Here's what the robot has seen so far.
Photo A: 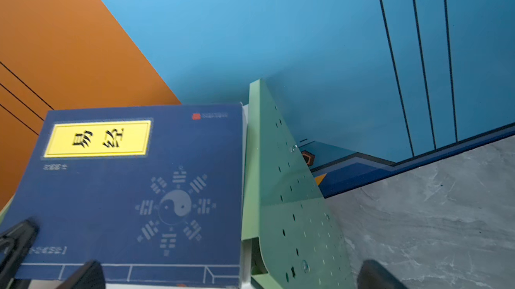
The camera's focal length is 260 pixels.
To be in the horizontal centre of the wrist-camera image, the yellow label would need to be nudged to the right.
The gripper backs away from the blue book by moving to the right.
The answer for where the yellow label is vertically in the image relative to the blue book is up.
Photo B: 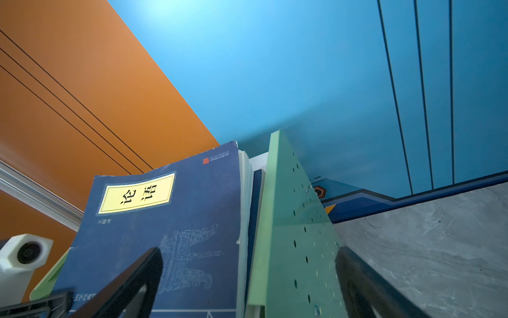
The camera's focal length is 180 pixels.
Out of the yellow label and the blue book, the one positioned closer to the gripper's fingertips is the blue book.
